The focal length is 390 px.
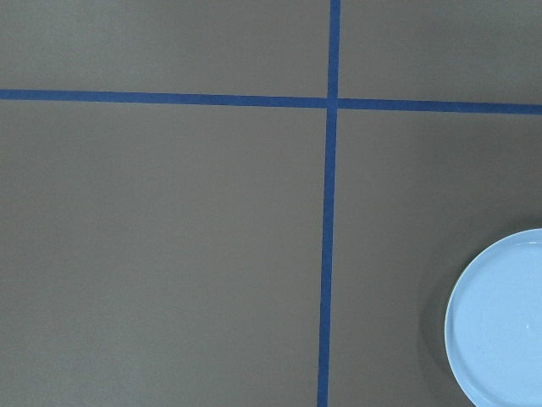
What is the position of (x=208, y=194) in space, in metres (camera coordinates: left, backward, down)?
(0.060, -0.381, -0.010)

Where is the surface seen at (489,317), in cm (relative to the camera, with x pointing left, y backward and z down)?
(-20.4, -36.8, 10.5)

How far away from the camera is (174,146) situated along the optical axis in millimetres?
382

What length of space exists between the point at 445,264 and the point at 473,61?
19.6cm

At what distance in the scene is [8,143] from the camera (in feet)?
1.269

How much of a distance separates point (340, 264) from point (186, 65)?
24.3cm

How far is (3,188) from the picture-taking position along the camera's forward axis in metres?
0.387

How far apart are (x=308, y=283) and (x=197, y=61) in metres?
0.240

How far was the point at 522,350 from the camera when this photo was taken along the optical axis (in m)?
0.367

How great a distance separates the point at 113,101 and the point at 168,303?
0.671 ft

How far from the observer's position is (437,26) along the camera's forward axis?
0.376 m

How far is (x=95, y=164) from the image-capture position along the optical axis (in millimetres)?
384

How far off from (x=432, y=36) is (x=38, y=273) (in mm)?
446

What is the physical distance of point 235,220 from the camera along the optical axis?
38.0 centimetres

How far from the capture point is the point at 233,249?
38.0 cm

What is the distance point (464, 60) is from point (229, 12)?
0.231 m

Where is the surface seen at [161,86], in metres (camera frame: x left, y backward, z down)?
(0.107, -0.383, -0.115)

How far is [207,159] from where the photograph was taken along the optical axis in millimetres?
381
